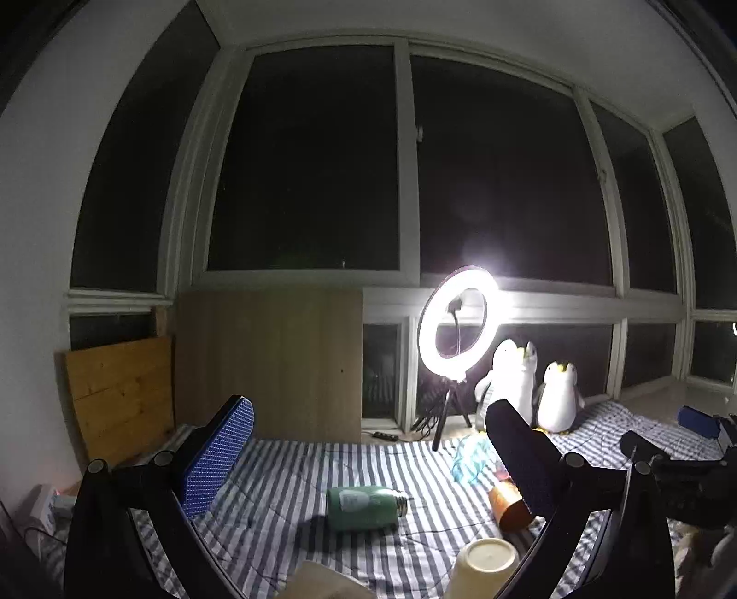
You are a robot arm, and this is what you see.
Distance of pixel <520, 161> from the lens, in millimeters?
816 mm.

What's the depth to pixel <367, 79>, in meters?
0.78 m.

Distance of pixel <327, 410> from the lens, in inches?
27 in.

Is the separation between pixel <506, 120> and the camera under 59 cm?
No.

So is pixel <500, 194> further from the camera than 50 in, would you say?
No.

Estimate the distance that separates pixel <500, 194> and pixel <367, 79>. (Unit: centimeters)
64 cm.

